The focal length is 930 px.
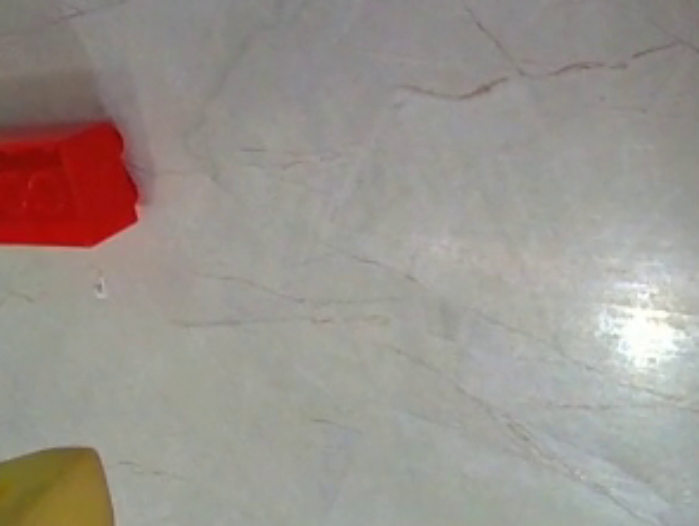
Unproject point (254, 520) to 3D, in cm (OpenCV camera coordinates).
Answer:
(-3.0, 8.3, 32.1)

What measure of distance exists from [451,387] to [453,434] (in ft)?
0.050

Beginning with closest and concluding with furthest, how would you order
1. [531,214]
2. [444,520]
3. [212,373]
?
[531,214] → [444,520] → [212,373]

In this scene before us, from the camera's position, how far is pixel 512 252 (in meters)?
0.222

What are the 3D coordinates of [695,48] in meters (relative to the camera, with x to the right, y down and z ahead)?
(0.069, -0.043, 0.178)

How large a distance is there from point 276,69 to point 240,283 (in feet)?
0.226

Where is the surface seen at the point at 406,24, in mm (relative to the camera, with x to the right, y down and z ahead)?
(13, -55, 211)

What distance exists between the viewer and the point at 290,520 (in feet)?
1.019

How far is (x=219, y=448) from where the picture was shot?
1.031 ft

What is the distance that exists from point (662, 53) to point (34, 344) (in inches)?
9.86

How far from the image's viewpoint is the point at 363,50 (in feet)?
0.721

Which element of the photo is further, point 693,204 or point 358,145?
point 358,145

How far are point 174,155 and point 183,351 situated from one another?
6.8 cm

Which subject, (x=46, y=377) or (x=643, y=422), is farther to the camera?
(x=46, y=377)

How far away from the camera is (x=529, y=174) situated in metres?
0.211

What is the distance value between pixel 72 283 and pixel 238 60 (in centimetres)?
11.6

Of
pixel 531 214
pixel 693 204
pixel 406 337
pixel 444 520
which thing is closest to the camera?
pixel 693 204

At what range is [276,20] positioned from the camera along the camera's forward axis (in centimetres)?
23.0

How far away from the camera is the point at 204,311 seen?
29.0 centimetres

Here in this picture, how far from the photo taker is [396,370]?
0.848 feet

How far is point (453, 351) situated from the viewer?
0.245 m

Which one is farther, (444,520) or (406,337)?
(444,520)

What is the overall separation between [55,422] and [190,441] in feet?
0.222
